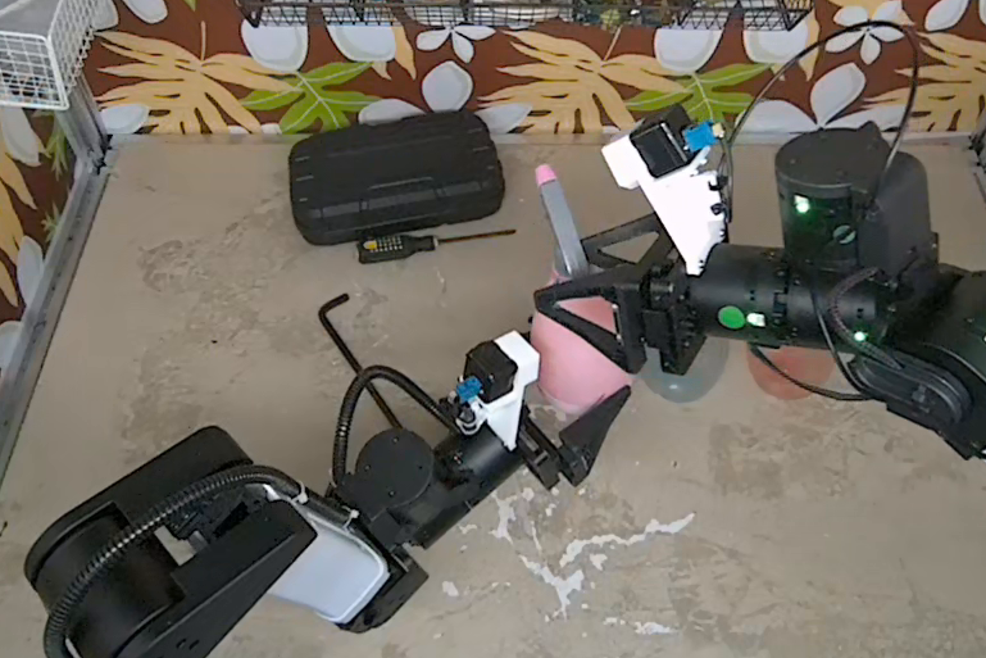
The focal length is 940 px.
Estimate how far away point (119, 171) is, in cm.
120.9
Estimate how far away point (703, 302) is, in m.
0.545
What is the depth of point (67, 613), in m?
0.452
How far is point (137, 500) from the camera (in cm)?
50.7
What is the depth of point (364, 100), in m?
1.236
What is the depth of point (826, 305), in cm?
50.9
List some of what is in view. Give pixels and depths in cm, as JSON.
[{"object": "black plastic tool case", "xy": [421, 169], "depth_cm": 112.9}, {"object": "black yellow screwdriver", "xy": [377, 248], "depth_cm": 109.5}]
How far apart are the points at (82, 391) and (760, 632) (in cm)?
72.5
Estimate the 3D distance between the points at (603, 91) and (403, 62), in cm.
25.9
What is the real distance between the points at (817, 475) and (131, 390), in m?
0.716
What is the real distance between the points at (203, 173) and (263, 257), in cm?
16.8
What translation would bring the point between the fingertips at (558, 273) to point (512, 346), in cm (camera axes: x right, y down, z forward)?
-2.9, 5.6, 6.7
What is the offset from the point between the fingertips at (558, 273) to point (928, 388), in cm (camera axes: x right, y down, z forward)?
16.5, 4.7, -17.4
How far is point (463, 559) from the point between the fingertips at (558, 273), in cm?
39.5
